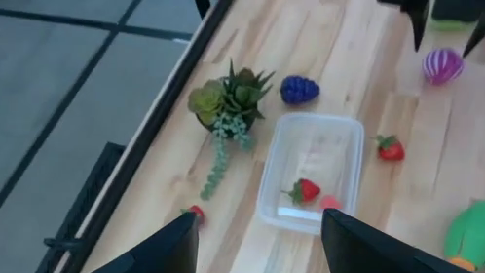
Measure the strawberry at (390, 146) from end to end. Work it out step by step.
Physical size ≈ 3.4 cm
Endpoints: (390, 136), (390, 160)
Size in the image = 160 - 136 = 24 px
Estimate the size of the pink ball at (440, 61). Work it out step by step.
Physical size ≈ 5.1 cm
Endpoints: (435, 50), (450, 80)
Size in the image = sqrt((450 - 435)^2 + (80 - 50)^2) = 34 px
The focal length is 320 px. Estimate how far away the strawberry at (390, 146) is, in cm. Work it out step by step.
Distance = focal length * physical size / size in the image = 320 * 3.4 / 24 = 45.3 cm
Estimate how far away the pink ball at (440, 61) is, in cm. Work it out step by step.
Distance = focal length * physical size / size in the image = 320 * 5.1 / 34 = 48.0 cm
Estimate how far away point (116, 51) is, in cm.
201.1
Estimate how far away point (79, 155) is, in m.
1.69
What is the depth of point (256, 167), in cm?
50.3
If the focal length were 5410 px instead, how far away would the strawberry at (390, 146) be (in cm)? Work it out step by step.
Distance = focal length * physical size / size in the image = 5410 * 3.4 / 24 = 766.4 cm
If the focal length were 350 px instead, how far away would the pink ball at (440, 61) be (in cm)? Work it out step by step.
Distance = focal length * physical size / size in the image = 350 * 5.1 / 34 = 52.5 cm
